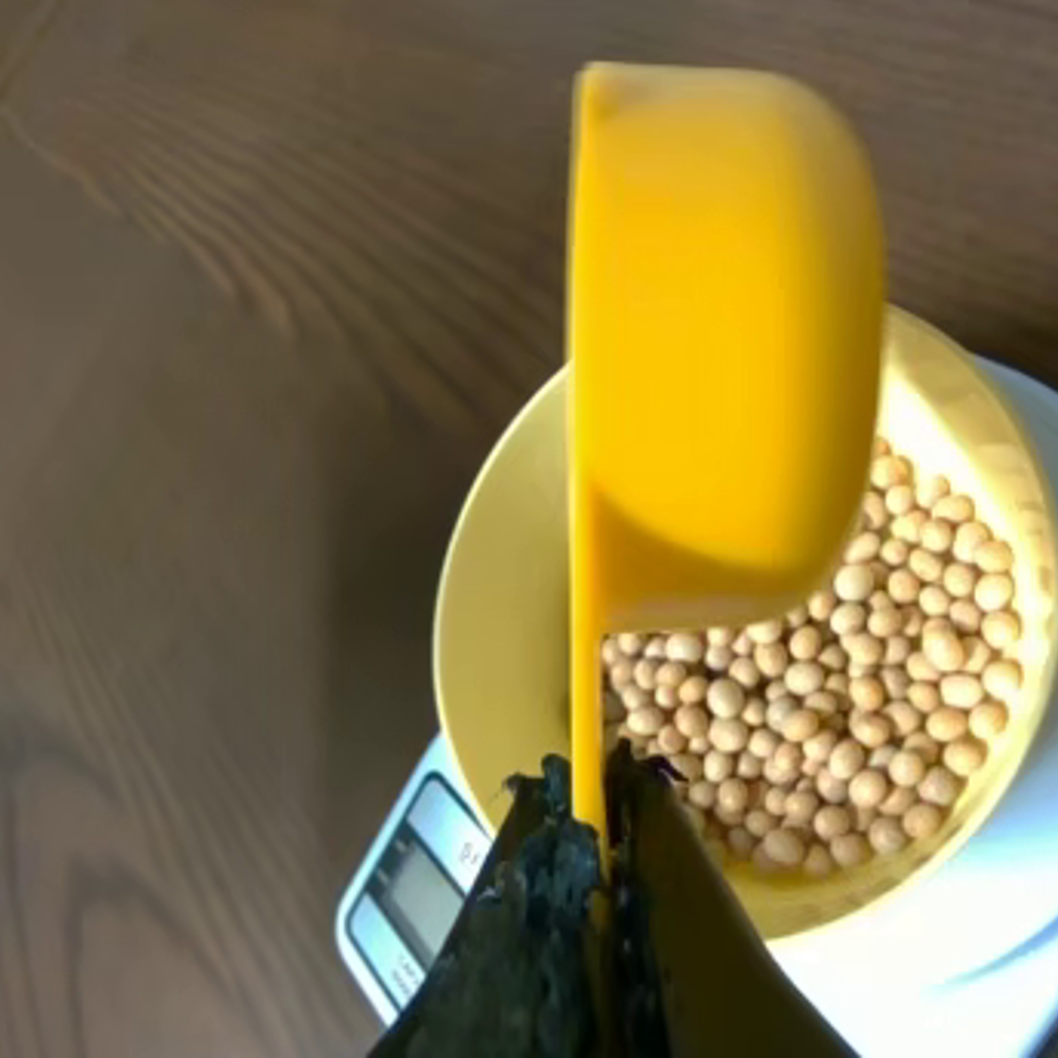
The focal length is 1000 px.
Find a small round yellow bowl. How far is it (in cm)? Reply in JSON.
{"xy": [948, 422], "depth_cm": 16.7}
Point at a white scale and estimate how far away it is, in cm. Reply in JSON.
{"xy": [948, 976], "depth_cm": 17.9}
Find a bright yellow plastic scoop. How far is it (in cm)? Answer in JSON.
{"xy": [721, 201], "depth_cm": 9.5}
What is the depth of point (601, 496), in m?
0.092
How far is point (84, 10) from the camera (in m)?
0.710
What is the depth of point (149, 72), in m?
0.606
